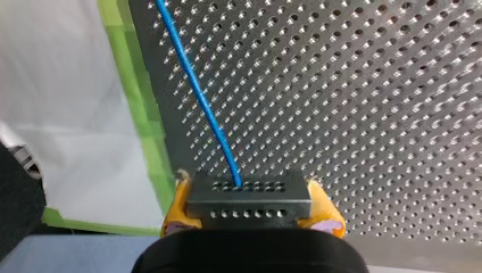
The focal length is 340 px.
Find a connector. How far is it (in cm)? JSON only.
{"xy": [248, 191], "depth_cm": 12.0}
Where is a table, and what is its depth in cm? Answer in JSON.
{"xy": [368, 114], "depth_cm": 37.2}
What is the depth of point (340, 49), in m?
0.34
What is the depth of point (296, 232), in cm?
8.4
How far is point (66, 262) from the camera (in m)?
0.70
